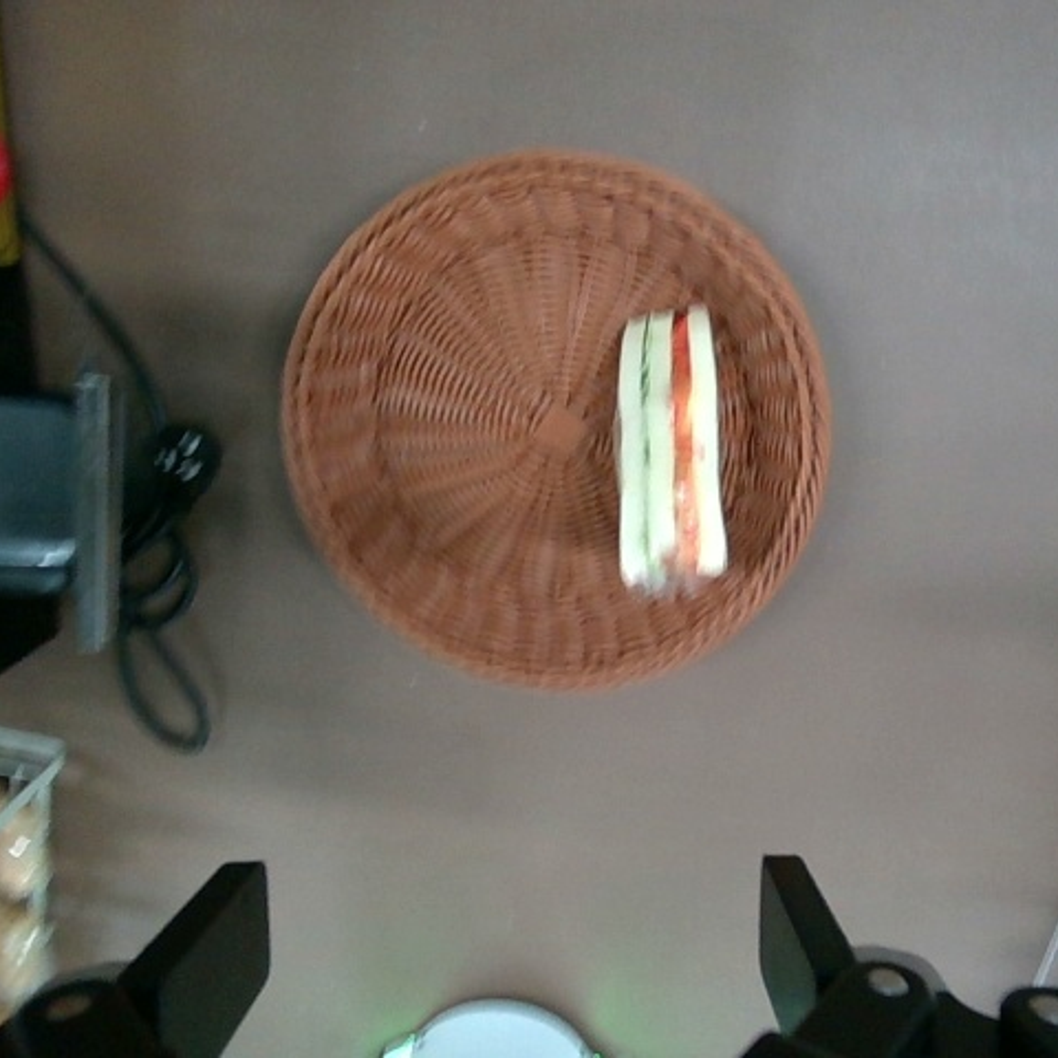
Hey, quick one: which is bigger in the real world, the basket located at <455, 417> or the sandwich? Answer: the basket
Relative to the sandwich, is the basket located at <455, 417> on the left or the right in the image? Answer: left
